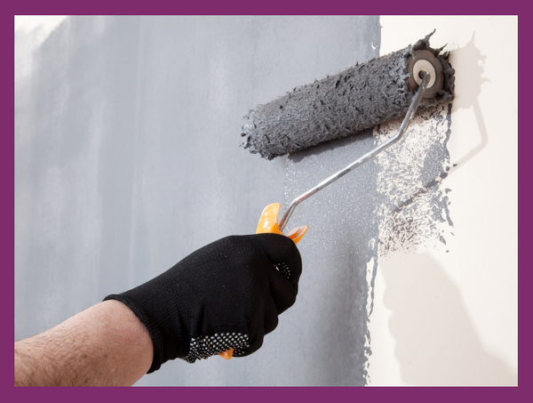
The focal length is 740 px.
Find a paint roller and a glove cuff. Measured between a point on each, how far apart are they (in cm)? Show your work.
Paint roller: at (346, 114), depth ≈ 59.8 cm
Glove cuff: at (151, 333), depth ≈ 54.4 cm
Difference across the image ≈ 22.3 cm
Depth difference = 59.8 − 54.4 = 5.4 cm
Straight-line distance = √(difference across the image² + depth difference²) = √(22.3² + 5.4²) = 22.9 cm
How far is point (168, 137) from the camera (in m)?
0.885
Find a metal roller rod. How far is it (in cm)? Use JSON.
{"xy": [364, 157], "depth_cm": 57.3}
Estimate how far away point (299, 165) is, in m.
0.686
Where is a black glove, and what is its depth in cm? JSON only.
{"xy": [218, 298], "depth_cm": 55.7}
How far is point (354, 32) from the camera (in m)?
0.655
